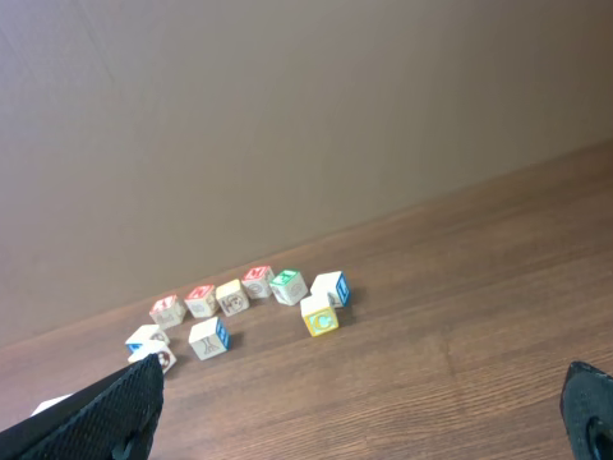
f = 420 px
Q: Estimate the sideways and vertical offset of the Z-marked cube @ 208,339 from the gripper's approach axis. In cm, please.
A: 16.7 centimeters left, then 22.0 centimeters down
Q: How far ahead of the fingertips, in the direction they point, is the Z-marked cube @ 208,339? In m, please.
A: 0.280 meters
